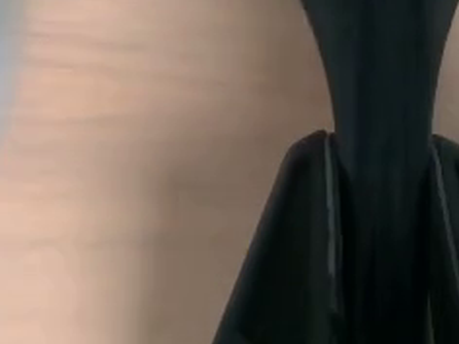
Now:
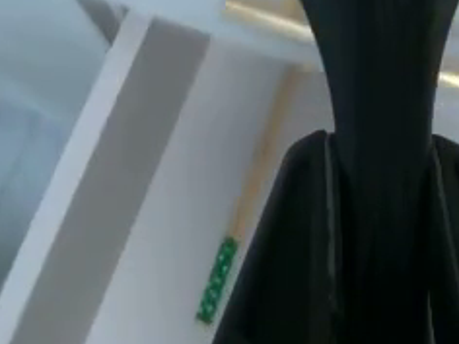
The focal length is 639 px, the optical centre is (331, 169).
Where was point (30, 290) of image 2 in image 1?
out of view
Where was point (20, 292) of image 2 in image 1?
out of view
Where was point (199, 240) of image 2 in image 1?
out of view
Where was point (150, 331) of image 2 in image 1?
out of view
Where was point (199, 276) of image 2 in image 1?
out of view
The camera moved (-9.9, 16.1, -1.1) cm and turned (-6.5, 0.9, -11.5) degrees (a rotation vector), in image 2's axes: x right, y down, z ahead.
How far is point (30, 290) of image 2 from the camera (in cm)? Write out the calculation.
Match in image 1: out of view, so can't triangulate
Depth ≈ 38.9 cm
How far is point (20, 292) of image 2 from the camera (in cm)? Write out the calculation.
Match in image 1: out of view, so can't triangulate
Depth ≈ 38.9 cm
